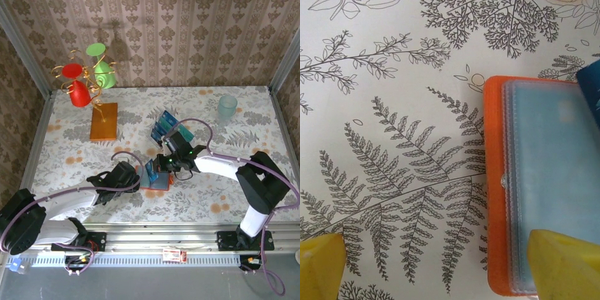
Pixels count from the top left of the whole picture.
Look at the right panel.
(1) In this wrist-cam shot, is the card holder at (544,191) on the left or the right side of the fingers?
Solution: right
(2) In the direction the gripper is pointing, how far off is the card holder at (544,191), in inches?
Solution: 1.0
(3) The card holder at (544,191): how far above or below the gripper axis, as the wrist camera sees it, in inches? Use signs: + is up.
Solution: +0.3
